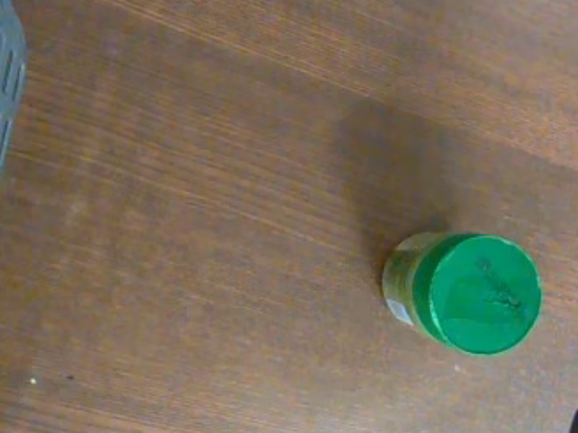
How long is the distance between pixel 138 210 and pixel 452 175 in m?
0.21

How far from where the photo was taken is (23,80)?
35.6cm

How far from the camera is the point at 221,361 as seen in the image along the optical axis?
36.9 cm

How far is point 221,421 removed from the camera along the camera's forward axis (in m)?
0.37

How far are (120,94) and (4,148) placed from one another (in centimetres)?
7.7

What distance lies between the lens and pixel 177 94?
370 mm

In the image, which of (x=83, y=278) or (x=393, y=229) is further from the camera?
(x=393, y=229)

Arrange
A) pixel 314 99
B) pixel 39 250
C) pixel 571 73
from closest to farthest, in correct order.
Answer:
pixel 39 250 → pixel 314 99 → pixel 571 73

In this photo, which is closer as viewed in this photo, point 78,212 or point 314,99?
point 78,212

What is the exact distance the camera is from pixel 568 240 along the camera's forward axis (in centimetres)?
40.9

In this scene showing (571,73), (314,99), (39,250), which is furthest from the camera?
(571,73)

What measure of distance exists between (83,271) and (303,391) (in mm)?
163

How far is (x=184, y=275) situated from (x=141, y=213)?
4.8 centimetres

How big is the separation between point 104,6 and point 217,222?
0.504 feet

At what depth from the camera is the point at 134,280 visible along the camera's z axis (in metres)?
0.36

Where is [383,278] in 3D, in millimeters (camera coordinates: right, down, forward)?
(63, 42, 384)

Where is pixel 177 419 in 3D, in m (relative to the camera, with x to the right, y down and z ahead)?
(-0.072, 0.132, 0.364)

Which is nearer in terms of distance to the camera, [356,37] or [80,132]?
[80,132]

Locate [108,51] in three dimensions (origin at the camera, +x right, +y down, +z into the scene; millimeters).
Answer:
(-114, -103, 364)

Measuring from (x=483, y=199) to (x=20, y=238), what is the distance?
30.7 centimetres

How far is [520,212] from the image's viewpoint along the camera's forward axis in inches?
15.90

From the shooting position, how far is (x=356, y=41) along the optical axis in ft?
1.28

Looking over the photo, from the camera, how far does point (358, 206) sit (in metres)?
0.39
